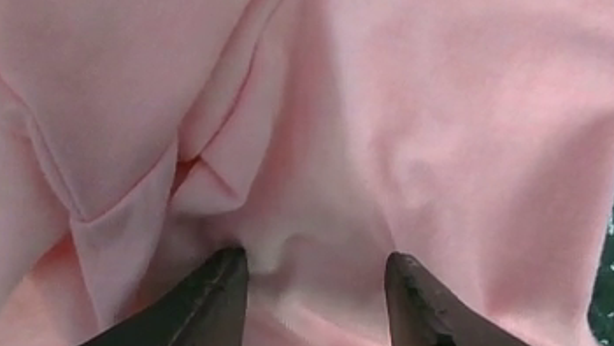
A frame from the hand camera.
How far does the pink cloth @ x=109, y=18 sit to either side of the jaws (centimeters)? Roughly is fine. 4 cm left.
